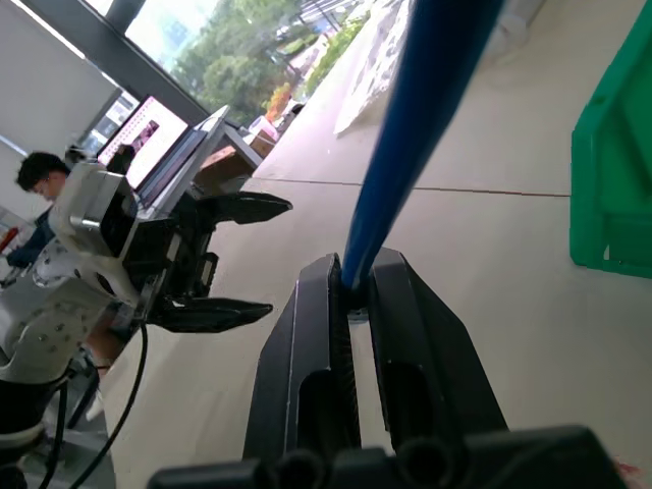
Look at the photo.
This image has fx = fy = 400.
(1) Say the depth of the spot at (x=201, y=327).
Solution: Around 26.3 cm
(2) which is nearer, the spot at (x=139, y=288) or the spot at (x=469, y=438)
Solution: The spot at (x=469, y=438)
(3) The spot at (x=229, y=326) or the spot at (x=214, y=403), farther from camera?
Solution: The spot at (x=214, y=403)
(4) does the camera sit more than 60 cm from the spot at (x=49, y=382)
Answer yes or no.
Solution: No
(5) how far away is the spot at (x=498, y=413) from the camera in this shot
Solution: Around 6.5 cm
